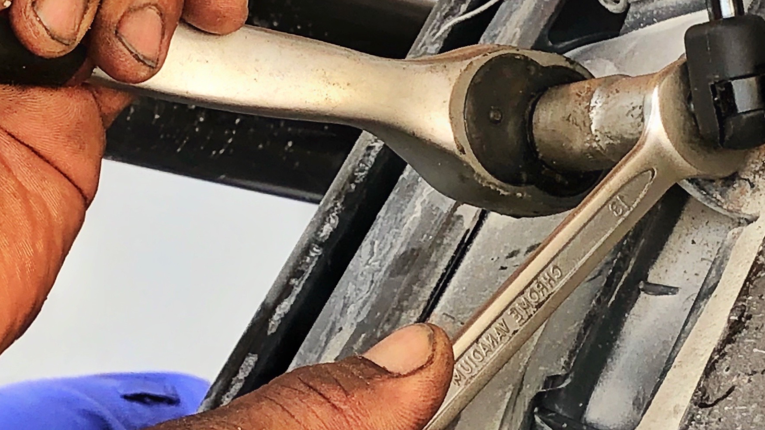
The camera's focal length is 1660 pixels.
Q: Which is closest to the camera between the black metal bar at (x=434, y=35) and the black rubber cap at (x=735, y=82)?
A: the black rubber cap
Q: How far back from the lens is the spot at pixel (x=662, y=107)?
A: 363mm
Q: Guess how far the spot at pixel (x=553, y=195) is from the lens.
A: 398mm
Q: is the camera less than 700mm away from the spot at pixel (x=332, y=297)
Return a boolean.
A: true
